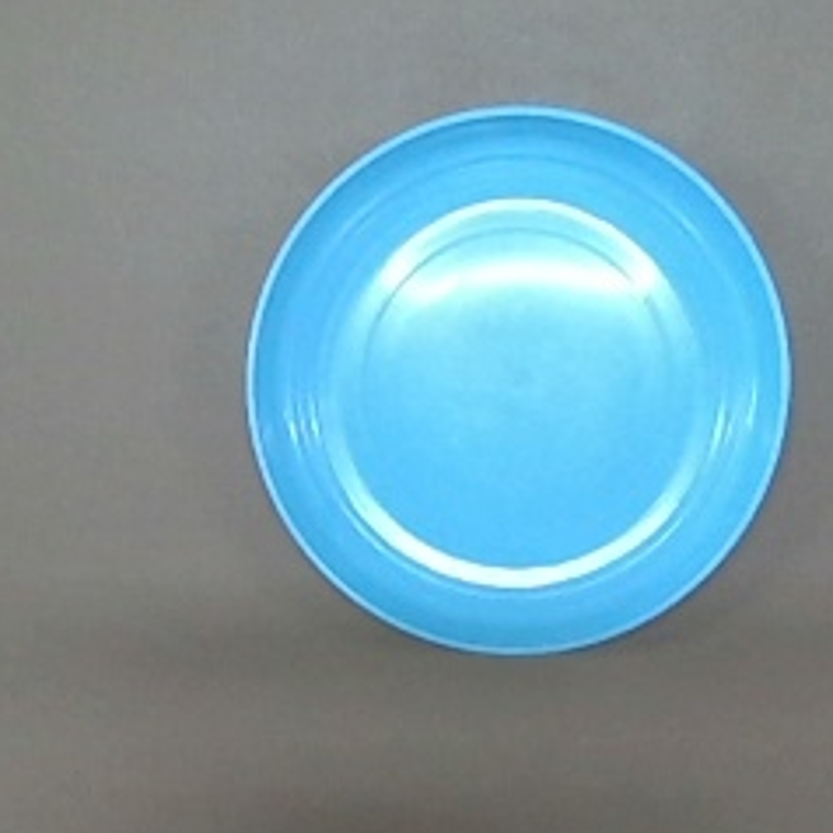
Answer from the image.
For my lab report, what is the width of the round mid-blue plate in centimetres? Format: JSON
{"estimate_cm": 19.6}
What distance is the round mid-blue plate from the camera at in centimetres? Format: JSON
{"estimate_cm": 51.0}
